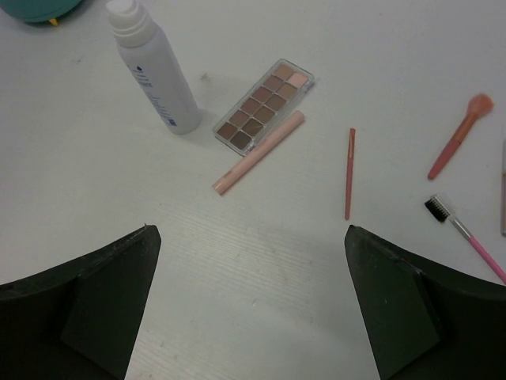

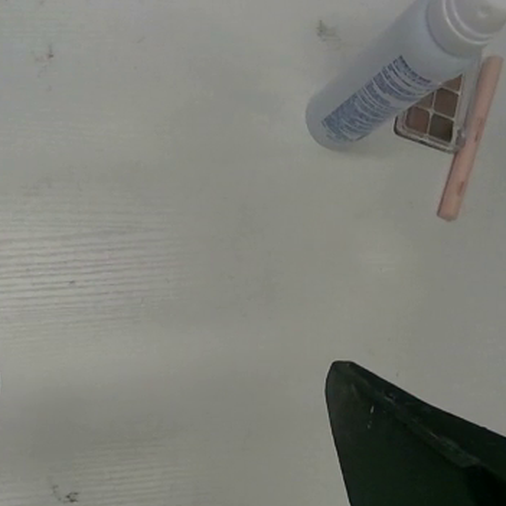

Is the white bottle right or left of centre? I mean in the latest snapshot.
Right
